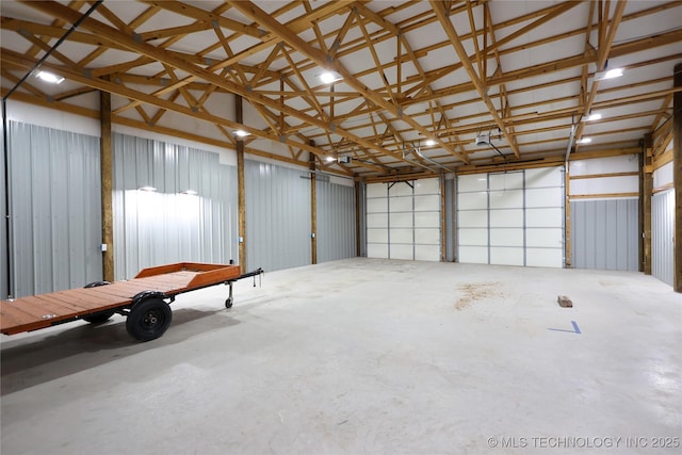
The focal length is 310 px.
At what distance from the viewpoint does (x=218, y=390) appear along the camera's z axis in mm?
3363

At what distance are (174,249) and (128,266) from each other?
128cm

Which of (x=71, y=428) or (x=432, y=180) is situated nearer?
(x=71, y=428)

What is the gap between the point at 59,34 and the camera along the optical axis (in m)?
4.98

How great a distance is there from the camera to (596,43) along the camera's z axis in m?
7.10

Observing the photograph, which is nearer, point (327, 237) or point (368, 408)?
point (368, 408)

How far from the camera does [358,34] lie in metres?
7.52

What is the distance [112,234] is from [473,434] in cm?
894

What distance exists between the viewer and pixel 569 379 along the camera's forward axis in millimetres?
3539

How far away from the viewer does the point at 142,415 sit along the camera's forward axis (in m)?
2.93

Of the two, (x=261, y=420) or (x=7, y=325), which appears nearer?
(x=261, y=420)

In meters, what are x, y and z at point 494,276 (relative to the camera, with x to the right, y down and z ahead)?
(5.50, 1.75, 10.94)

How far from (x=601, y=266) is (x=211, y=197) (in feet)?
50.3

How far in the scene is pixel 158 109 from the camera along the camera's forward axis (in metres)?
8.91

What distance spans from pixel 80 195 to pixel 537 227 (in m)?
16.3

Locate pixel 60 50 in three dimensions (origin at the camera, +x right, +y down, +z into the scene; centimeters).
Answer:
(-573, -361, 625)

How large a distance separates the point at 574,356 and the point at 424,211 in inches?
497

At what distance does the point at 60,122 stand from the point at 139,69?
7.24ft

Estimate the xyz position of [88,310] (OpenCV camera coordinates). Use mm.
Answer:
(-3470, 1144, 4215)

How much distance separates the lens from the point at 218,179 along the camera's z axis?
34.8 ft

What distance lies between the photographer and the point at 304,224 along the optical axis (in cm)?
1429

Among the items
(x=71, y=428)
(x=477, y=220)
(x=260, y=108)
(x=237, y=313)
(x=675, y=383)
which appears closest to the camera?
(x=71, y=428)

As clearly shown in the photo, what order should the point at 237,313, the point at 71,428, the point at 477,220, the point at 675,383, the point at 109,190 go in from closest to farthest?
the point at 71,428 → the point at 675,383 → the point at 237,313 → the point at 109,190 → the point at 477,220
